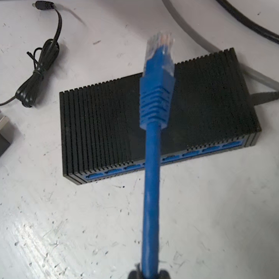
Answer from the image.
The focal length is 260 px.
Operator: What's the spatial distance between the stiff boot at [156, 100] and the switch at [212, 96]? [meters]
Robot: Approx. 0.090m.
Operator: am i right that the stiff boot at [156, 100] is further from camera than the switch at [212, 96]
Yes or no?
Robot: No.
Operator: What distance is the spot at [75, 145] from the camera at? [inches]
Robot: Approx. 7.5in.
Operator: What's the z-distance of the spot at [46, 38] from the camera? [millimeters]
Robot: Approx. 266mm.
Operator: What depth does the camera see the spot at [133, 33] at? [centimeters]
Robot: Approx. 24.7cm.
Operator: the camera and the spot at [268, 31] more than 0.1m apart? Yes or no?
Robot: Yes.
